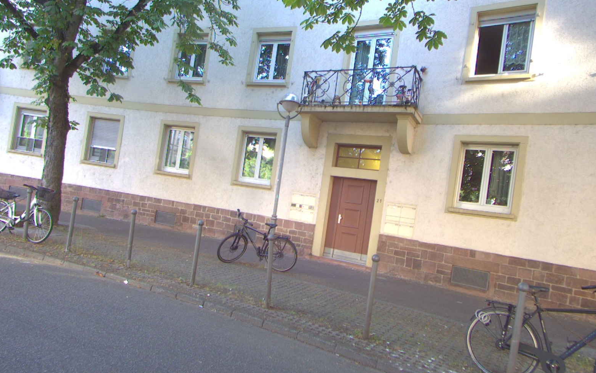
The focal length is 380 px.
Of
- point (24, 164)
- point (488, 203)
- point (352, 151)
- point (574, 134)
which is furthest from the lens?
point (24, 164)

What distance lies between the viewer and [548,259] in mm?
7762

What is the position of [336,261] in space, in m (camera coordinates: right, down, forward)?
(1.04, 1.94, 10.07)

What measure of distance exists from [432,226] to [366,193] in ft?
6.39

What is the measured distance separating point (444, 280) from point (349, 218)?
291 centimetres

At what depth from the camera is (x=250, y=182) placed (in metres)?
11.8

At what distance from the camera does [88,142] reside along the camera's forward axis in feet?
44.3

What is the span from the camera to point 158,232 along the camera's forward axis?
11.7m

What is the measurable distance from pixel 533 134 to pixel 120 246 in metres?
9.47

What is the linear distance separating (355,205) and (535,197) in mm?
4192

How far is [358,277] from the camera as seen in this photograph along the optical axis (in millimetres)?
8775

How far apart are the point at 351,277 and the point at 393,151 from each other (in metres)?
3.38

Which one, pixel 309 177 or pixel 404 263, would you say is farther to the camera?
pixel 309 177

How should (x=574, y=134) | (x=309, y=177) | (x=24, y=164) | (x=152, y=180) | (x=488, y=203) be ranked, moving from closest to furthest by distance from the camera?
1. (x=574, y=134)
2. (x=488, y=203)
3. (x=309, y=177)
4. (x=152, y=180)
5. (x=24, y=164)

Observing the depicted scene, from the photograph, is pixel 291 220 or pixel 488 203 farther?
pixel 291 220

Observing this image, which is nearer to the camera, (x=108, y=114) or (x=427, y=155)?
(x=427, y=155)

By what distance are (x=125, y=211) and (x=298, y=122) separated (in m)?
6.73

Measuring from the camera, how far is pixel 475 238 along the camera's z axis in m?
8.56

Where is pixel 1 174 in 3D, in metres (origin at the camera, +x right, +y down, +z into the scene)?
(-10.87, -0.41, 13.80)

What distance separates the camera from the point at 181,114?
1263 centimetres

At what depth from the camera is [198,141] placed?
12.3m

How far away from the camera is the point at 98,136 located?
1356 centimetres

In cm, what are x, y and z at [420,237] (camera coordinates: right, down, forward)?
(300, 122, 919)
